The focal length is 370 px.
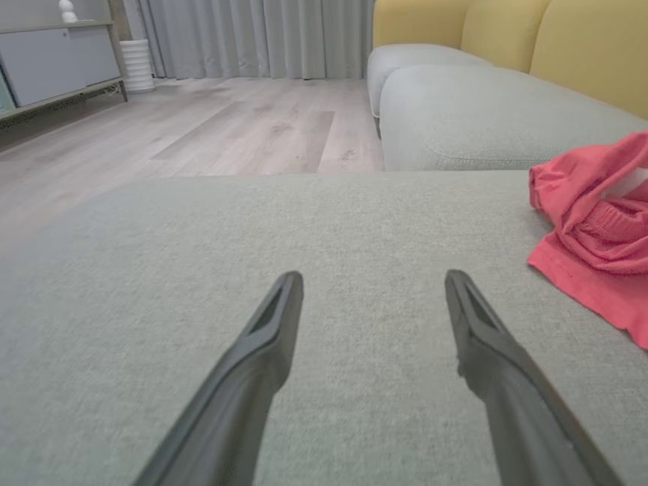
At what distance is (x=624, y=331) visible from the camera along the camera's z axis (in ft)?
0.600

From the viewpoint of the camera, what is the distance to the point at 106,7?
279.8cm

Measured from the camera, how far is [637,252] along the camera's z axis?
0.199 metres

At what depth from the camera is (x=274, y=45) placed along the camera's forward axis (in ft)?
11.146

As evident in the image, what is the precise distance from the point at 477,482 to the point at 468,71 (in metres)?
1.311

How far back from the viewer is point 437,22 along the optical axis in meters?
2.416

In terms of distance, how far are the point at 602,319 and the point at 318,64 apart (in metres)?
3.676

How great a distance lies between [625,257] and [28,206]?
5.250 feet

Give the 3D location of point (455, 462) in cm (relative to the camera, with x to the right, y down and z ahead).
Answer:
(5.4, 9.2, 14.3)

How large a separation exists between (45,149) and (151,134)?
46.3cm

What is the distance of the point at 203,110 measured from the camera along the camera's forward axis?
8.013 feet

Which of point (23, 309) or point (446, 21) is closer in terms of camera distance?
point (23, 309)

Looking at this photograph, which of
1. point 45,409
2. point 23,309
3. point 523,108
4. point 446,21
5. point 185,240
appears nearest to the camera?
point 45,409

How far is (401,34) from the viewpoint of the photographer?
250.5 cm

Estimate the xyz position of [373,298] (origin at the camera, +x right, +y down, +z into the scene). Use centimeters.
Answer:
(3.1, 3.5, 22.5)

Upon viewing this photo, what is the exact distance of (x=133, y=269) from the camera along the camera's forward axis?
279mm

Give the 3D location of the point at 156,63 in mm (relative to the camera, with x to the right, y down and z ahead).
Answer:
(-1509, -1627, 3530)

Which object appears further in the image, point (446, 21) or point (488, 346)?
point (446, 21)

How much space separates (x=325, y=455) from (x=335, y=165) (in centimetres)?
141.7

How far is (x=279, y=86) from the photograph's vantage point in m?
3.166

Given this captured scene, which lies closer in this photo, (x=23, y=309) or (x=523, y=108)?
(x=23, y=309)

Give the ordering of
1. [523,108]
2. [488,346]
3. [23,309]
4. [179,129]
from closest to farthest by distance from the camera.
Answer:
[488,346] < [23,309] < [523,108] < [179,129]

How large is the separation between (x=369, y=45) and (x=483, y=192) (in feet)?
11.382
